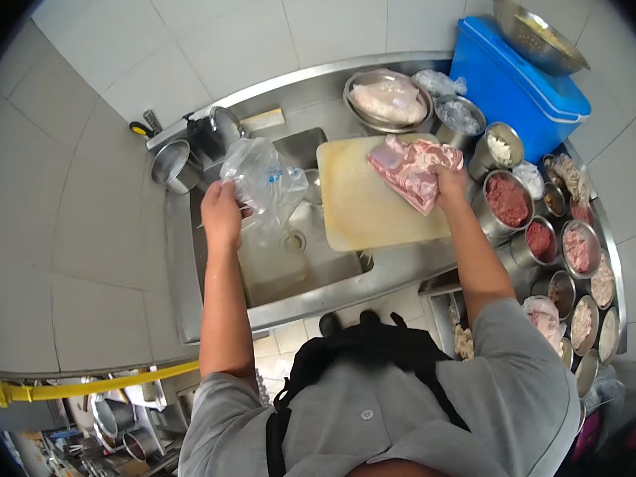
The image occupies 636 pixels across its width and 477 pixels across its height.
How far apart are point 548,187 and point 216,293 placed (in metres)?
0.981

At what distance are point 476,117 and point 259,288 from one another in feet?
3.357

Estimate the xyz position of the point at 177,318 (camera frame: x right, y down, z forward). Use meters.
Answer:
(-0.432, 0.238, 0.627)

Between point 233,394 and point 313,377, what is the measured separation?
11.1 centimetres

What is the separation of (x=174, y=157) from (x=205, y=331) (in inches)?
27.84

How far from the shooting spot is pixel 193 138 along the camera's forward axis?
27.97 inches

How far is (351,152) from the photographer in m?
0.677

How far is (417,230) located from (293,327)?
97.1cm

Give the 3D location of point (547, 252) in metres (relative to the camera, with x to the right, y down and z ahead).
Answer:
(0.651, 0.033, 0.464)

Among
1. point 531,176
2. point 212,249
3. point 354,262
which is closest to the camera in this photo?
point 212,249

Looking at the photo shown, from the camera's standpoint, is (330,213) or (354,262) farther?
(354,262)

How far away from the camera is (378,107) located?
53.1 cm

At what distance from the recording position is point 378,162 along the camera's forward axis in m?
0.615

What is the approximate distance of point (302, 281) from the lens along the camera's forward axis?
3.115 feet

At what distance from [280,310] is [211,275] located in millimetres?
329

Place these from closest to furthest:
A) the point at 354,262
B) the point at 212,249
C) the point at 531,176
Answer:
the point at 212,249
the point at 531,176
the point at 354,262

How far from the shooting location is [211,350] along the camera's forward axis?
31.6 centimetres

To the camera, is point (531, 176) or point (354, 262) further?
point (354, 262)

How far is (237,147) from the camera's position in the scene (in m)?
0.402

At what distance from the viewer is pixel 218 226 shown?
1.100 ft

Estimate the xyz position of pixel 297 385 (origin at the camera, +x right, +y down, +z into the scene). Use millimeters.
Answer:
(-27, 181, 262)

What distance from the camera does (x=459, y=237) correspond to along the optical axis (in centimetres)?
40.4
